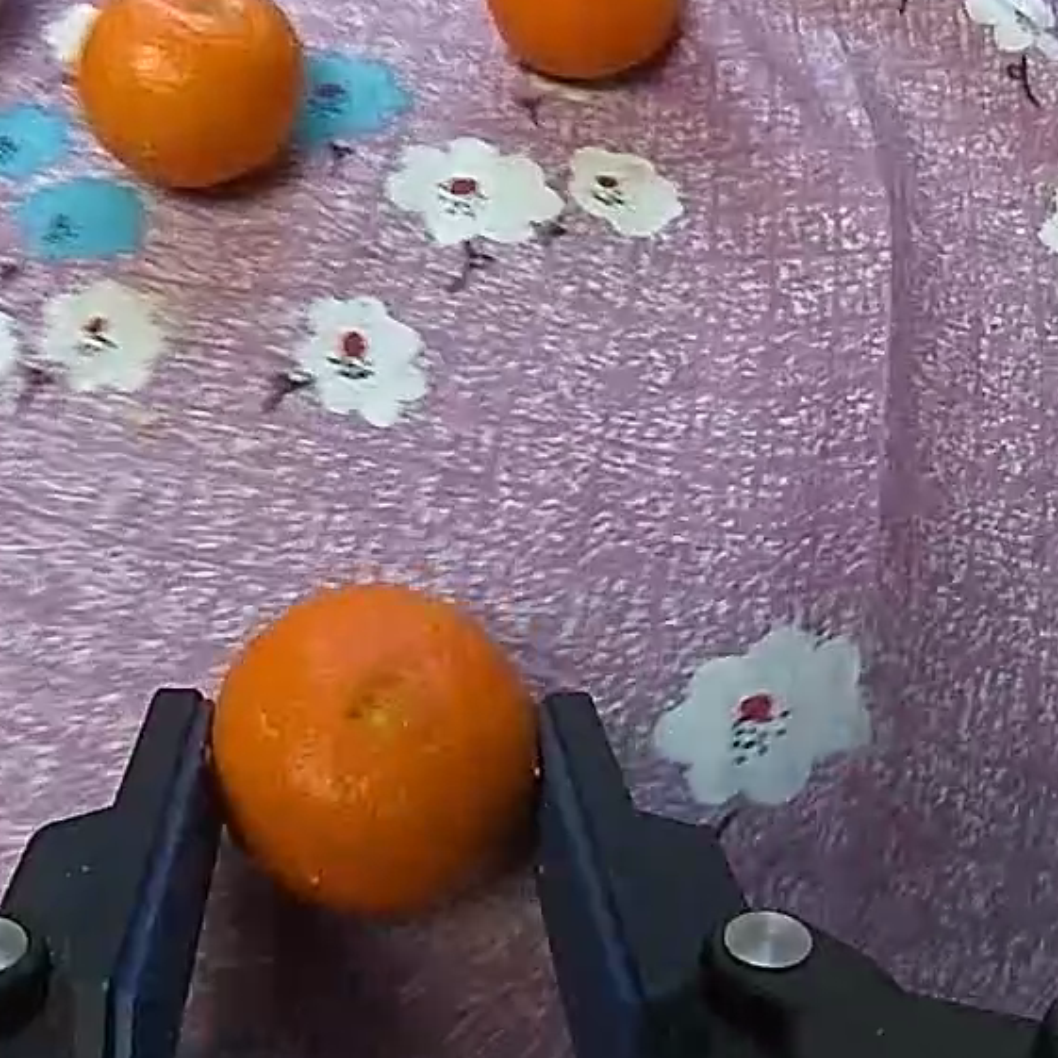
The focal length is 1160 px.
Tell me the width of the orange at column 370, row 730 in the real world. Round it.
0.03 meters
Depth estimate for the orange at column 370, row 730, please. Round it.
0.10 meters
